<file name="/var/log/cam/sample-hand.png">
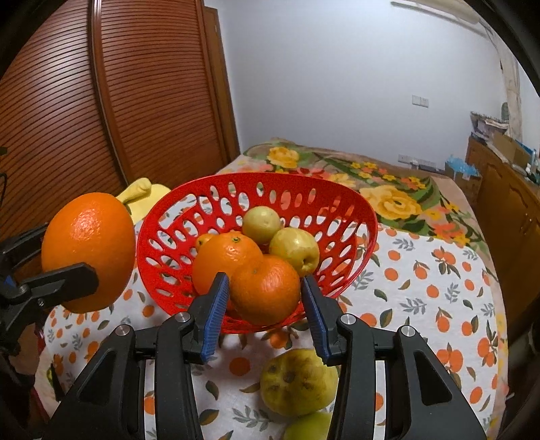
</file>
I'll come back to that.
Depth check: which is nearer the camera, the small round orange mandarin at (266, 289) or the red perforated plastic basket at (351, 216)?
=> The small round orange mandarin.
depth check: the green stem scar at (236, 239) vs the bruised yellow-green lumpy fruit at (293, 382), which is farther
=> My answer is the green stem scar.
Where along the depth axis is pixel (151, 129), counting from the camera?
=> It's 80.1cm away.
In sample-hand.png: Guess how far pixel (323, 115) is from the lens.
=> 177.6cm or so.
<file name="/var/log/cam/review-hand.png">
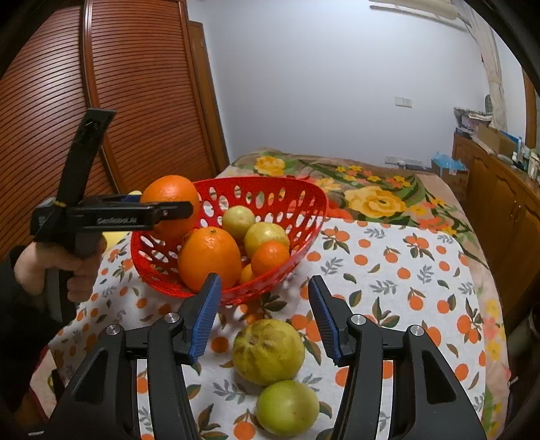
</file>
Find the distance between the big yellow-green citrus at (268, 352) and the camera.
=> The big yellow-green citrus at (268, 352) sits about 13.1cm away.
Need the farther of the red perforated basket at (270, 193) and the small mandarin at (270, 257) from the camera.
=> It's the red perforated basket.
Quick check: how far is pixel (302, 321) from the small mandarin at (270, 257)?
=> approx 8.3cm
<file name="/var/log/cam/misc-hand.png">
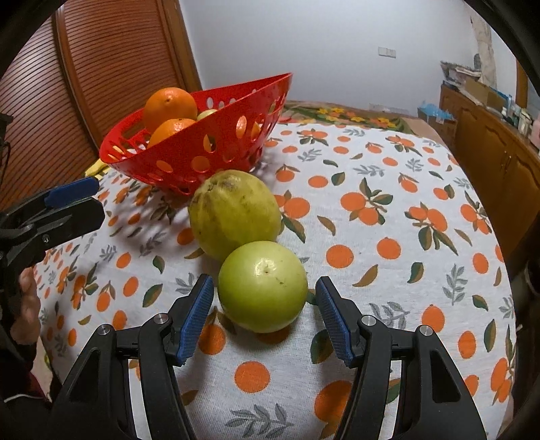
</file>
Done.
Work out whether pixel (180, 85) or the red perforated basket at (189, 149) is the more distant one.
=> Pixel (180, 85) is the more distant one.
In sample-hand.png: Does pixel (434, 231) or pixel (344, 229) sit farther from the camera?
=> It's pixel (434, 231).
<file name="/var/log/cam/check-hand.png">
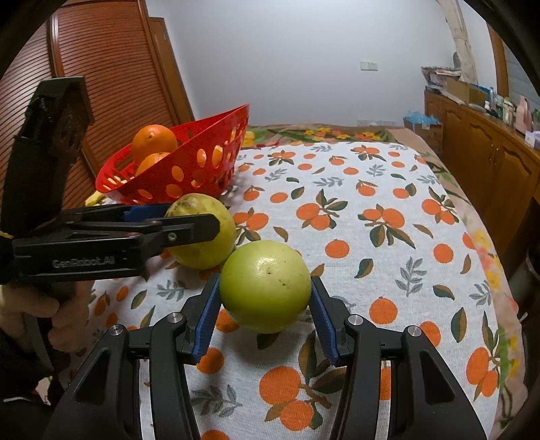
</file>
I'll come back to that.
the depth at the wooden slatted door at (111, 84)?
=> The depth is 67.7cm.
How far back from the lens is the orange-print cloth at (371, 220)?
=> 18.0cm, roughly.
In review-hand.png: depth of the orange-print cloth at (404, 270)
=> Depth: 23.1cm.
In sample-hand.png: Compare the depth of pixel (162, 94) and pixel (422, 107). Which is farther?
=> Pixel (422, 107) is the farther one.
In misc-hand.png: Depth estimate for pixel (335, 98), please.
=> That's 169.8cm.
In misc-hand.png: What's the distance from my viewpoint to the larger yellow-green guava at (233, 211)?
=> 11.7cm from the camera.
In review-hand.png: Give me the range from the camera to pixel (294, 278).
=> I'd estimate 26.3cm.
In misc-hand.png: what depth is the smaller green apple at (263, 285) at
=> Maybe 9.1cm.
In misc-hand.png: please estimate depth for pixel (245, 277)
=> The depth is 9.5cm.
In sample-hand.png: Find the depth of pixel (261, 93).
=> That's 188.9cm.
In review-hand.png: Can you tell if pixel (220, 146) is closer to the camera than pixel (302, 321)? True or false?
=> false
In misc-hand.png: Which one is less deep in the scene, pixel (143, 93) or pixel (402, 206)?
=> Pixel (402, 206) sits closer.
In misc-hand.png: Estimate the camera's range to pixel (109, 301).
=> I'd estimate 14.8cm.
